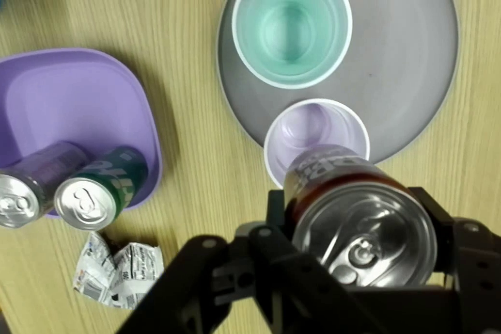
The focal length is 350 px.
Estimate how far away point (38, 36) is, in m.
0.377
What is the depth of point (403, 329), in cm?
8.0
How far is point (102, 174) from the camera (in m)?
0.333
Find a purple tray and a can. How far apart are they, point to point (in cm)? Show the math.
Purple tray: pixel (57, 95), depth ≈ 39.5 cm
Can: pixel (16, 190), depth ≈ 31.4 cm
Offset across the image ≈ 10.3 cm
Depth offset = 39.5 - 31.4 = 8.1 cm
Straight-line distance = sqrt(offset across the image^2 + depth offset^2) = sqrt(10.3^2 + 8.1^2) = 13.1 cm
